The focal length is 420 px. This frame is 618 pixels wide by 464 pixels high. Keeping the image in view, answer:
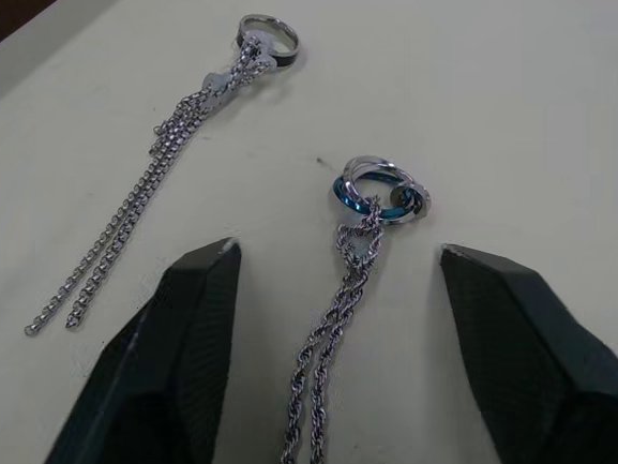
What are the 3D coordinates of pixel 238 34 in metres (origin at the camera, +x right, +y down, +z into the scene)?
(-0.023, -0.065, 0.135)

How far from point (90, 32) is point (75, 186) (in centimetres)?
6.9

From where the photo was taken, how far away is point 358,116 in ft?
0.41

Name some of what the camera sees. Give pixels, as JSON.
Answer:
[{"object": "blue ring", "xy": [355, 204]}, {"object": "plain ring", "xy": [284, 58]}]

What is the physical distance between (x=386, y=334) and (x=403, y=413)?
0.02m

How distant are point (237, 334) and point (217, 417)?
0.058 ft

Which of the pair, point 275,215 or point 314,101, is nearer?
point 275,215

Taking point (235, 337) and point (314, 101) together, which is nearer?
point (235, 337)

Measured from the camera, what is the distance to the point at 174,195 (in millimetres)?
106

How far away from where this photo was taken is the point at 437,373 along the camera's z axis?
0.09 m

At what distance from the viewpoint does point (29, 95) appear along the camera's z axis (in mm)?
122

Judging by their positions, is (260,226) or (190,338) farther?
(260,226)

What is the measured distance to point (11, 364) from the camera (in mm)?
83

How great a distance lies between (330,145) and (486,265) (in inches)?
2.13

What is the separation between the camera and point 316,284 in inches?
3.78

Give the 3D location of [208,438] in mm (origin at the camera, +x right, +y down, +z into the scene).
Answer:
(-18, 37, 75)

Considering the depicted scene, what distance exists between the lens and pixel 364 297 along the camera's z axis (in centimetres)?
9.5

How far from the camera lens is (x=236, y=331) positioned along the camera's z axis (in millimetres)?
90
